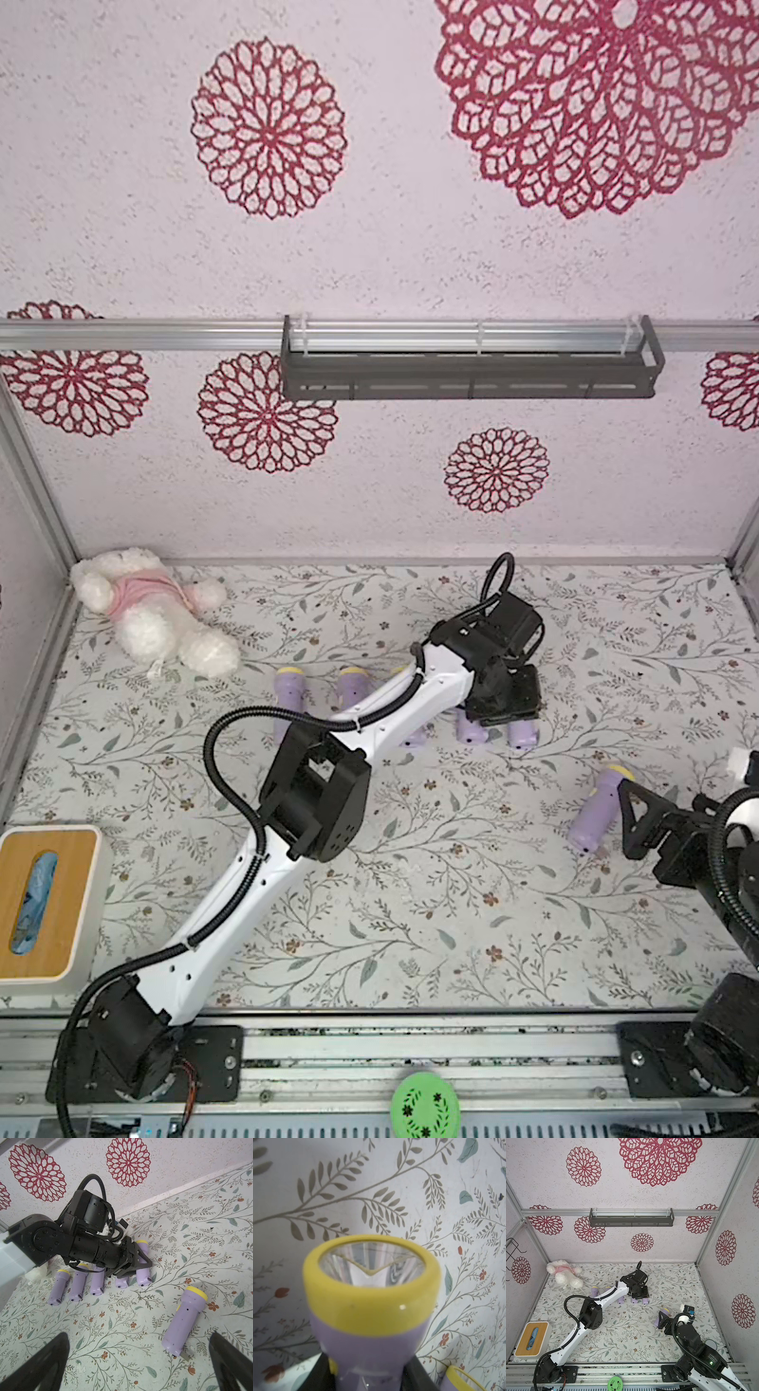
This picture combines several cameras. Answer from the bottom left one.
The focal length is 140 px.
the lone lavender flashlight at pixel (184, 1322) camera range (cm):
26.4
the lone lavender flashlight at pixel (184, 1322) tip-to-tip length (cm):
12.1
